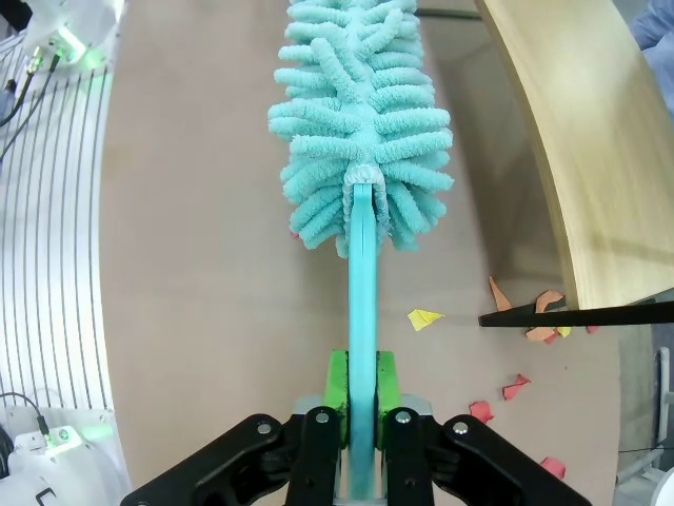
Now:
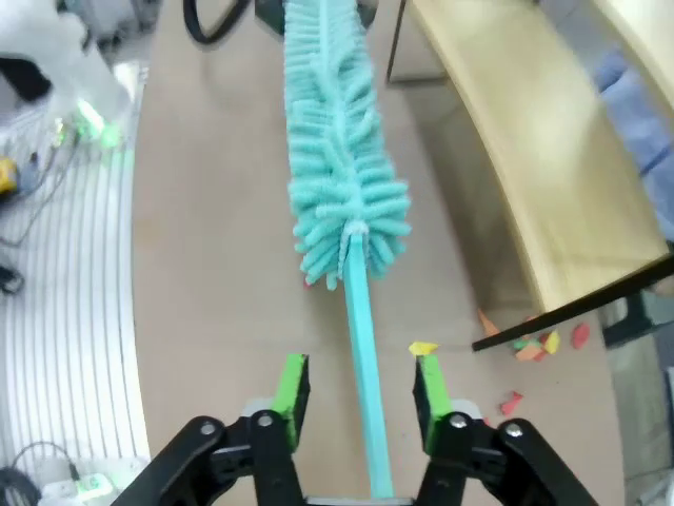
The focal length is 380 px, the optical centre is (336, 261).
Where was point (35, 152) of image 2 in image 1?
[12, 78]
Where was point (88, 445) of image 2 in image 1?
[58, 394]
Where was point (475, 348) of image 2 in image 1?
[482, 323]
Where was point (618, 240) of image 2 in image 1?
[663, 230]
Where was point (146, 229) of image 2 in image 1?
[116, 161]
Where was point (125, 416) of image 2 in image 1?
[96, 366]
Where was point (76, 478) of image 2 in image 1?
[45, 430]
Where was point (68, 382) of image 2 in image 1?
[38, 327]
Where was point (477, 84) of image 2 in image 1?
[521, 18]
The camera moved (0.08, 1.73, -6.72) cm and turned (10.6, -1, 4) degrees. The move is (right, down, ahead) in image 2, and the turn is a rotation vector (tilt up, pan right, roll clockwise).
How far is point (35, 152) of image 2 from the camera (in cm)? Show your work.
Same point in image 1: (12, 78)
Lens distortion: too large to triangulate
Depth by eye ≈ 64.1 cm
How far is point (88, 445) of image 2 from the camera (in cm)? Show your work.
Same point in image 1: (58, 394)
Lens distortion: too large to triangulate
Depth by eye ≈ 48.2 cm
